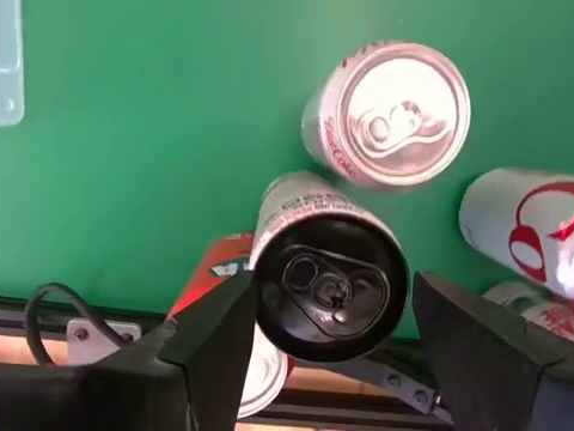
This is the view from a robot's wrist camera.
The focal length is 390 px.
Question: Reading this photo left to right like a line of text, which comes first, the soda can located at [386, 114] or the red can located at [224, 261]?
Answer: The red can.

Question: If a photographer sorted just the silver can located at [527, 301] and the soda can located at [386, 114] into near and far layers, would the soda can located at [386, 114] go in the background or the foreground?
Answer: The foreground.

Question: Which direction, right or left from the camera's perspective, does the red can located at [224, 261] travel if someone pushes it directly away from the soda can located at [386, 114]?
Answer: Left.

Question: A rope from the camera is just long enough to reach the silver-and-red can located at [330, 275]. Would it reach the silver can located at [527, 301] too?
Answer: No.

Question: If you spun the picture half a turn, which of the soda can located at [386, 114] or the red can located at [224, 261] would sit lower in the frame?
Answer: The soda can.

